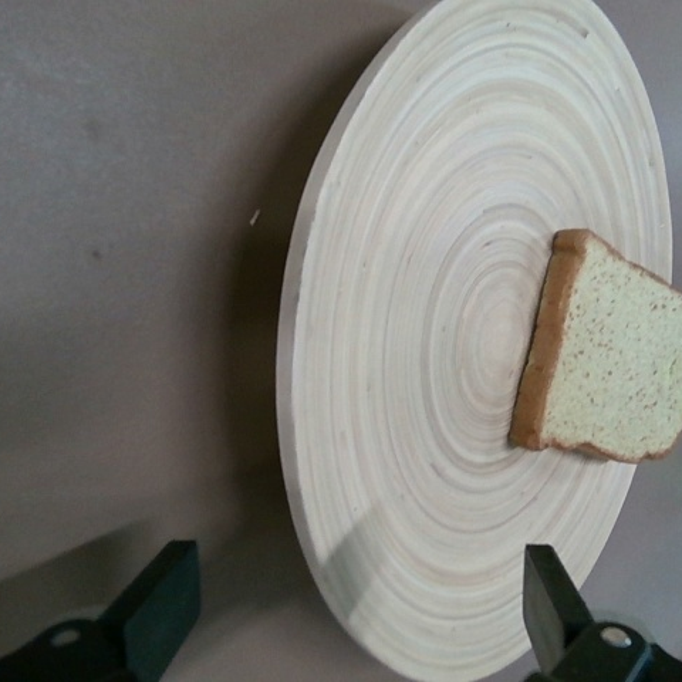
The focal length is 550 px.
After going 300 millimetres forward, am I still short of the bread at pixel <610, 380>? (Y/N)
N

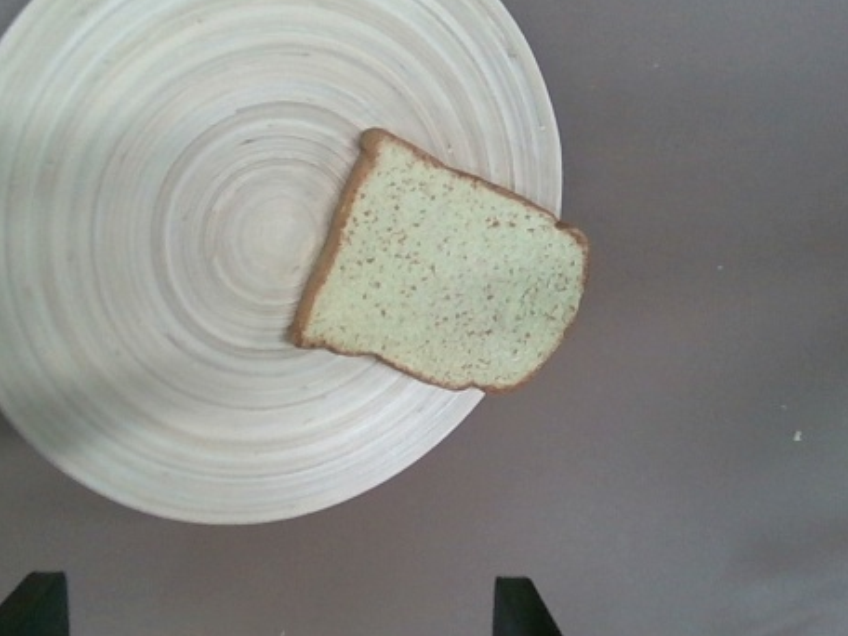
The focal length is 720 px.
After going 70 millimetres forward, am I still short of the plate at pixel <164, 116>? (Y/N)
Y

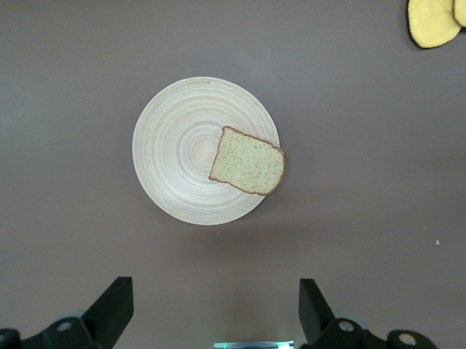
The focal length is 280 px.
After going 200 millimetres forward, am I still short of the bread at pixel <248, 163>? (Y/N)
Y

